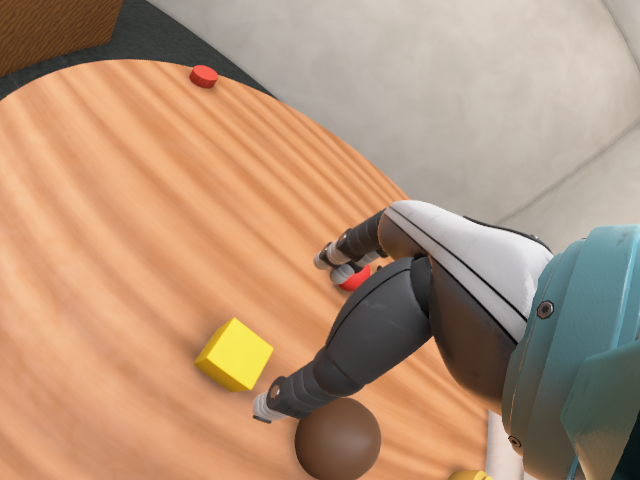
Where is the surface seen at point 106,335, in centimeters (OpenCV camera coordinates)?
(-19.7, 8.8, 20.0)

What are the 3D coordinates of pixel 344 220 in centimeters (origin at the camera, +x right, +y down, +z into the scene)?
(4.7, -3.7, 53.6)

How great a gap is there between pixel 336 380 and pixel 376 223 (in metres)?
0.081

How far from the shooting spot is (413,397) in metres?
0.411

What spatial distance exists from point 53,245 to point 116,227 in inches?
3.02

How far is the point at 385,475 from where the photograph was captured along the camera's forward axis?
0.970 ft

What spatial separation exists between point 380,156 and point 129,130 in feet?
7.499

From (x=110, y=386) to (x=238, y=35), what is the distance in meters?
2.742

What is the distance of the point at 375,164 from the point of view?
244.0 cm

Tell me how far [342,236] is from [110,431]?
0.257 m

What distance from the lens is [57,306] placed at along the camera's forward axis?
0.177m

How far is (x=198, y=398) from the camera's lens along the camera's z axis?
22.8cm

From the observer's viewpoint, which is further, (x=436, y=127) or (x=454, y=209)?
(x=454, y=209)

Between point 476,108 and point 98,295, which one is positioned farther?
point 476,108

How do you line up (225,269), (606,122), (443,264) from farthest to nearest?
(606,122) > (225,269) > (443,264)

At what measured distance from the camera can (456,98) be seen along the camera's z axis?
1864 millimetres

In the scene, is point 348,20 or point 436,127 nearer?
point 348,20

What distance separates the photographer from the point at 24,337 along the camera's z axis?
140 millimetres

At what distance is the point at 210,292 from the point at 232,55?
264.4cm

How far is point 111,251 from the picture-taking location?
24.0cm

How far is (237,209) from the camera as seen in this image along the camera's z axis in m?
0.382

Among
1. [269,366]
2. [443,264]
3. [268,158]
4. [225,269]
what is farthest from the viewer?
[268,158]

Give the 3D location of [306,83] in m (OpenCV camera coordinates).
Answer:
(-0.115, -1.332, 2.164)
